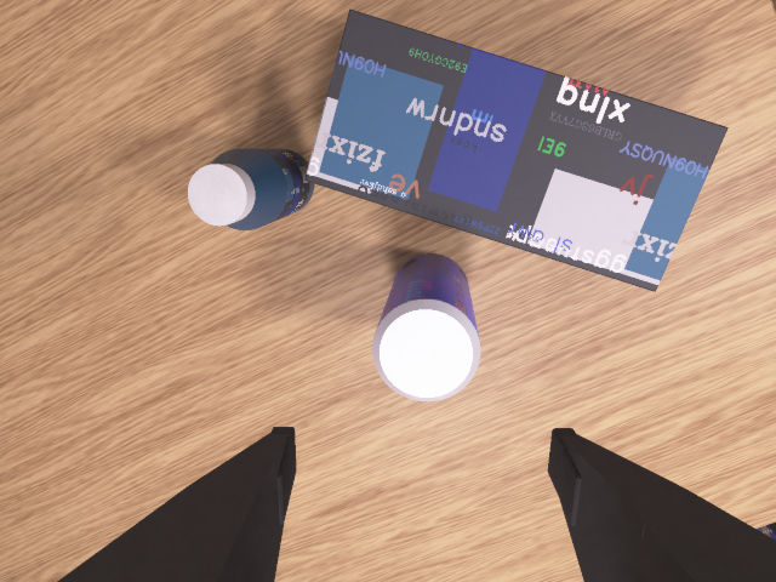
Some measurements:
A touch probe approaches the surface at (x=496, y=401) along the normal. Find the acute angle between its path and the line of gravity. about 0 deg
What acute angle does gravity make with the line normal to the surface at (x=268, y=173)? about 69 deg
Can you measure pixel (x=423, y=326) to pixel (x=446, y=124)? about 4 in
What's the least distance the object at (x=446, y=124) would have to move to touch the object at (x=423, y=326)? about 1 in
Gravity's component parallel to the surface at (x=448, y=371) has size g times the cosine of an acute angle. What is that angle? about 90 deg
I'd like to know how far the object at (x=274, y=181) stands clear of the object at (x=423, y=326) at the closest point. about 3 in
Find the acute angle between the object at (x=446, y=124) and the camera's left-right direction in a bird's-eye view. about 17 deg
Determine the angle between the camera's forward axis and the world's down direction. about 15 deg
